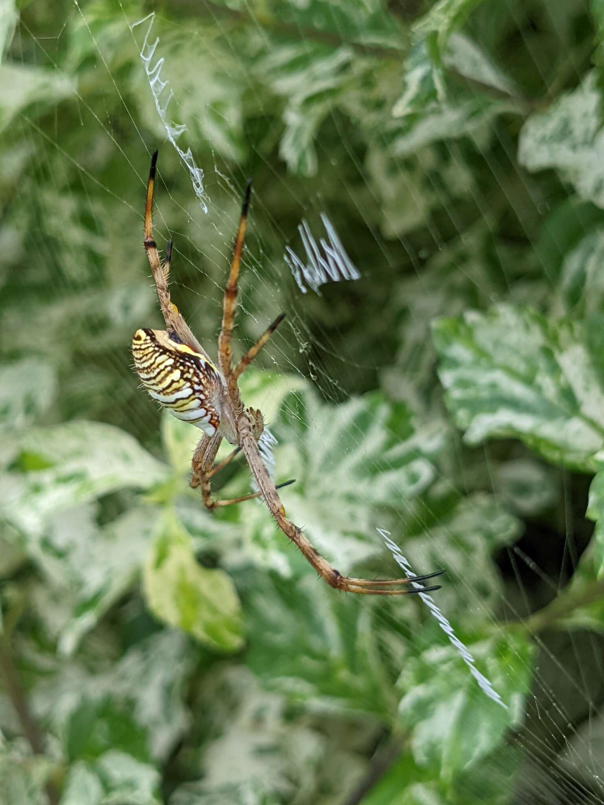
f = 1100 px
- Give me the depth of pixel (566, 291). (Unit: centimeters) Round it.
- 15 cm from the camera.
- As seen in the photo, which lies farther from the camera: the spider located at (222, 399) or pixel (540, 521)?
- Looks like pixel (540, 521).
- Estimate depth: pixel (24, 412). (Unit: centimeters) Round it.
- The camera is 18 cm from pixel (24, 412).
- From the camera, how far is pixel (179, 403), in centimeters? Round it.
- Around 13 cm.
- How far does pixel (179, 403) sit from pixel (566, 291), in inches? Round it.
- I get 2 in.
